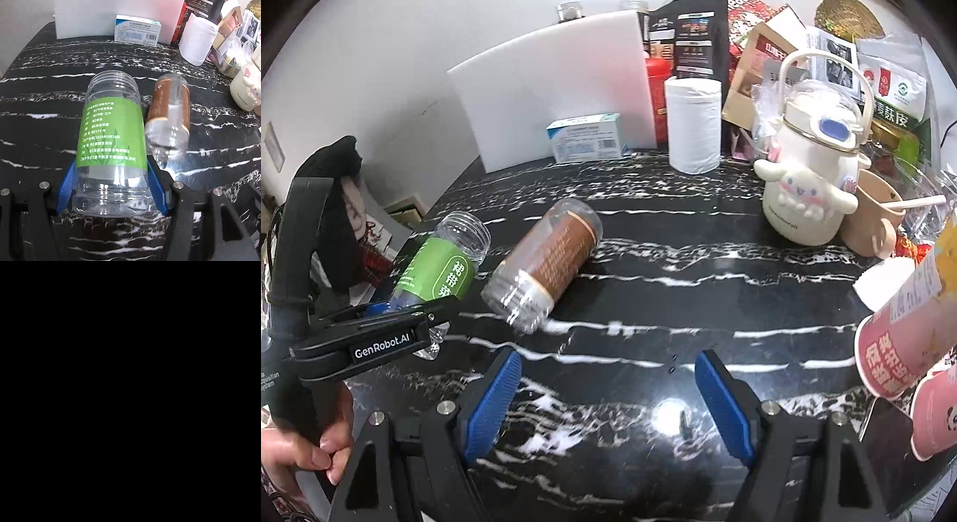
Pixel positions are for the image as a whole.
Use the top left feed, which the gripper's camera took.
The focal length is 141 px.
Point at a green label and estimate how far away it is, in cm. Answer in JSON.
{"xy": [112, 132], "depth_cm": 9.9}
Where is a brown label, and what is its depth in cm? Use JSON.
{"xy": [160, 100], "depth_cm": 17.7}
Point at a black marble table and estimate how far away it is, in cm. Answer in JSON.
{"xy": [34, 119], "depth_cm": 21.1}
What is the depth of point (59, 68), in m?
0.283
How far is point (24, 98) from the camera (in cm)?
23.4
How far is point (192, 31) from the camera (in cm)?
27.2
